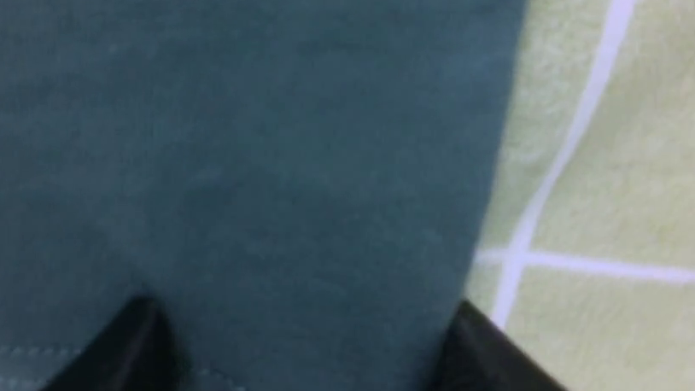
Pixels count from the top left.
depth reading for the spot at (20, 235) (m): 0.102
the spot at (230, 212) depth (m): 0.103
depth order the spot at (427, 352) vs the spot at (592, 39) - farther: spot at (427, 352)
